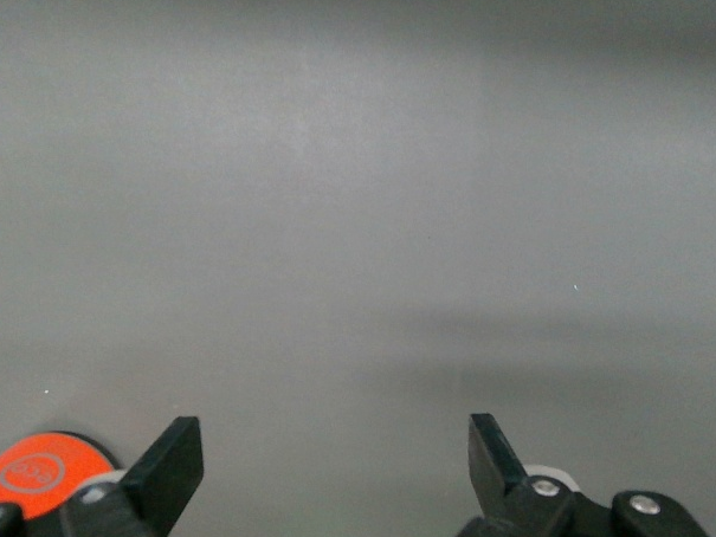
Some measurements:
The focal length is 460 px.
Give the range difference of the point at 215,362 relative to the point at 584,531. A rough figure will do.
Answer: Approximately 52 centimeters
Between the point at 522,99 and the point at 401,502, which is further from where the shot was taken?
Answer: The point at 401,502
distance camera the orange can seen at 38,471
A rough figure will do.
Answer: Approximately 57 centimeters
